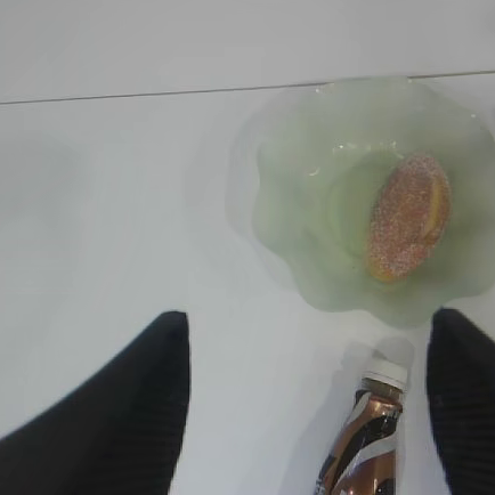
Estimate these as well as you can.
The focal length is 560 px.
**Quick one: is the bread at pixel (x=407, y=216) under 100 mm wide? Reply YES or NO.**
YES

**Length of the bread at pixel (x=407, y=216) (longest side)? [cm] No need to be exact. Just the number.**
12

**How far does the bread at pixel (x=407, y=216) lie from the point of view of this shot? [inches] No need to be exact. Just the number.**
18

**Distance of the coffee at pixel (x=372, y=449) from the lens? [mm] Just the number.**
406

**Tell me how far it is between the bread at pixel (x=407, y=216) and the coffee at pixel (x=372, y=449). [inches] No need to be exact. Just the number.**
7

